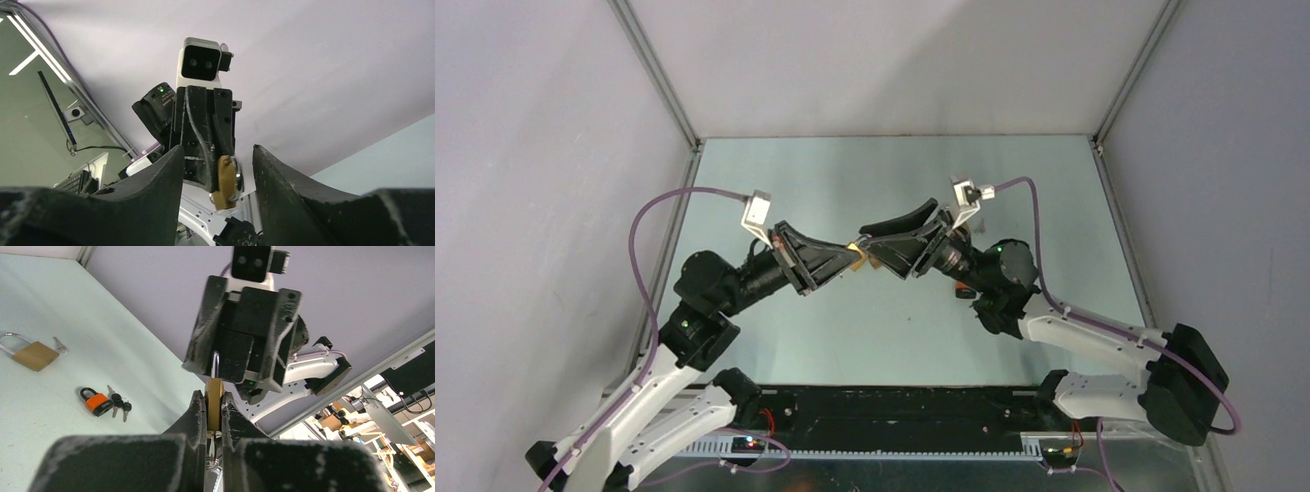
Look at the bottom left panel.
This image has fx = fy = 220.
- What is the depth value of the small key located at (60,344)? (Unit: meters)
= 0.531
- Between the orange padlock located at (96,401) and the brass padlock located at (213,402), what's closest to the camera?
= brass padlock
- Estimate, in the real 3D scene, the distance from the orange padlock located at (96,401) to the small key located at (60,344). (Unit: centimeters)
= 18.3
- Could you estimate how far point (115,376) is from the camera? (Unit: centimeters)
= 58.7
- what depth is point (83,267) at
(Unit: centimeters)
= 85.4
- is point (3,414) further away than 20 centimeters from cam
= Yes.
